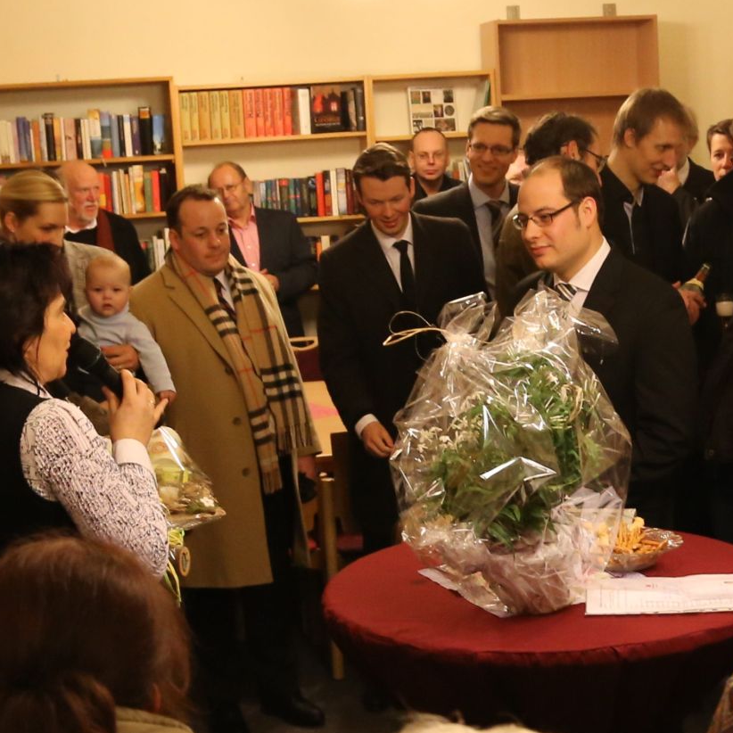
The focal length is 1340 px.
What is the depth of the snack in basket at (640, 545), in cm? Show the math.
Endpoints: (634, 509), (613, 573)
Actual size ≈ 13.8 cm
Apparent size = √((634 − 613)² + (573 − 509)²) = 67 px
Distance = focal length × actual size ÷ apparent size = 1340 × 13.8 ÷ 67 = 276.0 cm
